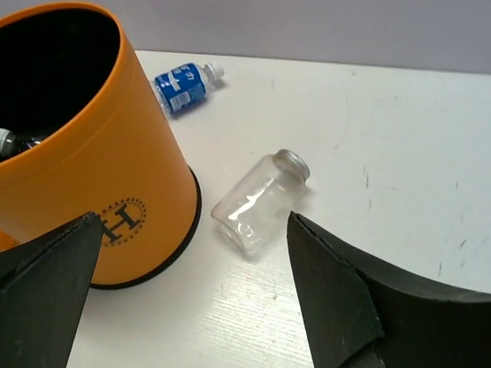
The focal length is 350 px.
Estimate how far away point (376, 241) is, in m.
0.417
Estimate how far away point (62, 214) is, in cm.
30.2
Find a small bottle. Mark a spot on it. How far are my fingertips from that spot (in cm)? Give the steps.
Where the fingertips would meet: at (193, 221), depth ≈ 14.9 cm
Small bottle: at (183, 87), depth ≈ 56.4 cm
Ahead = object depth - fingertip depth = 56.4 - 14.9 = 41.5 cm
Right of the fingertips ≈ -3.4 cm
Down from the fingertips ≈ -17.3 cm
Straight-line distance = √(ahead² + right² + down²) = √(41.5² + (-3.4)² + (-17.3)²) = 45.1 cm
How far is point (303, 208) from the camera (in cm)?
46.1
